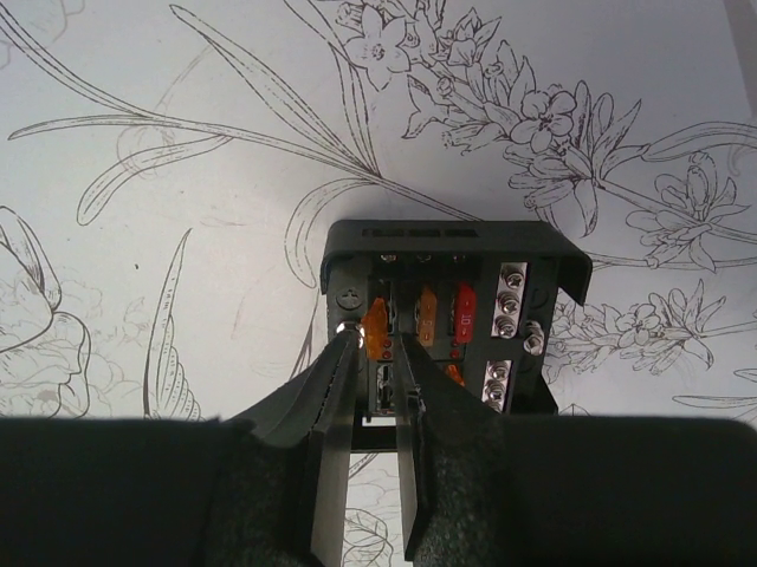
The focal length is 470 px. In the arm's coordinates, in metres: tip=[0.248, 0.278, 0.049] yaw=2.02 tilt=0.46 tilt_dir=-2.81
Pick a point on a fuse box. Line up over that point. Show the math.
Fuse box: pixel (466, 286)
Spot straight below the gripper: (363, 328)
Error right in the picture ≈ 0.035 m
Error up in the picture ≈ 0.014 m
Picture right, in the arm's axes = (cos(yaw), sin(yaw)) = (cos(2.02), sin(2.02)) = (-0.434, 0.901)
Picture up, in the arm's axes = (-sin(yaw), cos(yaw)) = (-0.901, -0.434)
Move = error right * picture right + error up * picture up = 0.035 * (-0.434, 0.901) + 0.014 * (-0.901, -0.434) = (-0.028, 0.025) m
Target = tip + move = (0.248, 0.278) + (-0.028, 0.025) = (0.220, 0.303) m
Distance to move = sqrt((-0.028)^2 + 0.025^2) = 0.038 m
Lined up before moving (within 0.02 m)? 0.038 >= 0.02, so no
